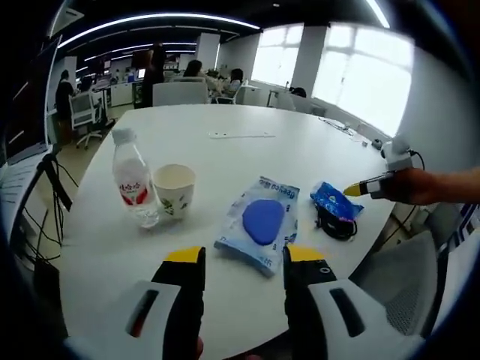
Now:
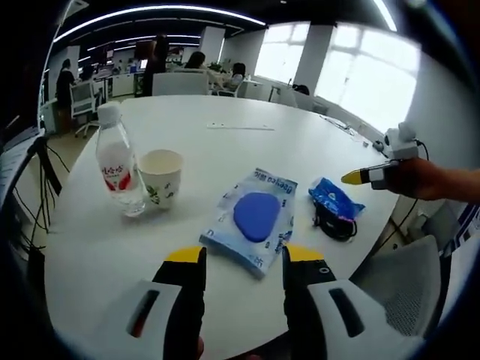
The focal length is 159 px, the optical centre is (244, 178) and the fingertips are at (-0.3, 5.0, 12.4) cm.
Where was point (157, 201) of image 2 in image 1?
[172, 212]
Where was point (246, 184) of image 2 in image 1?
[252, 192]
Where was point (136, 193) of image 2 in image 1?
[151, 206]
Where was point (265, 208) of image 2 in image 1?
[271, 214]
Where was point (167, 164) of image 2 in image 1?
[180, 179]
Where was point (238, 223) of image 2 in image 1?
[247, 229]
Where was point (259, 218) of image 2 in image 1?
[266, 223]
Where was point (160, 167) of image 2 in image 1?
[174, 182]
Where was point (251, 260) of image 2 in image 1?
[261, 261]
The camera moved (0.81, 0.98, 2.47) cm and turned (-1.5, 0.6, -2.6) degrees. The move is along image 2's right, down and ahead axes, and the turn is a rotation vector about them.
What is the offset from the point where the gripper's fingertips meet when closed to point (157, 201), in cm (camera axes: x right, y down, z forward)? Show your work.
In image 1: (172, 212)
Lens distortion: too large to triangulate
Depth by eye ~ 22.1 cm
Right of the camera ~ -13.7 cm
Down from the camera ~ 3.6 cm
Offset = (right, down, depth) - fingertips = (-13.7, 3.6, 22.1) - (-0.3, 5.0, 12.4) = (-13.4, -1.4, 9.7) cm
Is that point where the fingertips would close? no
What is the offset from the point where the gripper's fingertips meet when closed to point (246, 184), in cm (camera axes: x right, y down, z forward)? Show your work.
In image 1: (252, 192)
Lens distortion: small
Without the rotation = (252, 192) rotated by (1.5, -0.6, 2.6) degrees = (250, 188)
Shift in x = 250 - 246 = 4 px, too small to triangulate
Depth by eye ~ 31.6 cm
Right of the camera = (x - centre x) * depth / focal length = (246 - 244) * 31.6 / 159 = 0.4 cm
Down from the camera = (y - centre y) * depth / focal length = (184 - 178) * 31.6 / 159 = 1.2 cm
Offset = (right, down, depth) - fingertips = (0.4, 1.2, 31.6) - (-0.3, 5.0, 12.4) = (0.7, -3.8, 19.2) cm
Is that point where the fingertips would close? no
